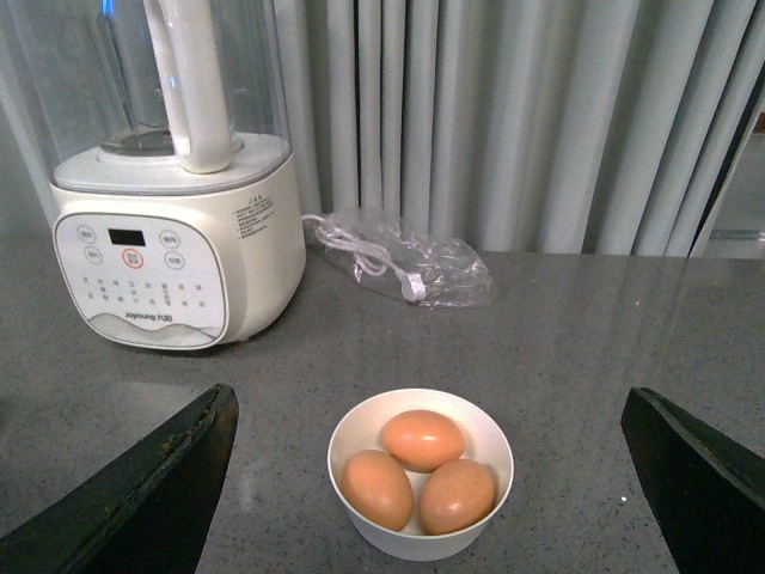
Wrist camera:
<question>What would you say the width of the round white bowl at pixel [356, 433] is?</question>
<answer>Looks like 116 millimetres.</answer>
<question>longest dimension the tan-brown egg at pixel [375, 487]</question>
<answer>That's around 53 millimetres.</answer>
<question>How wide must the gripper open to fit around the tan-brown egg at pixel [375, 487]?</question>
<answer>I'd say 38 millimetres.</answer>
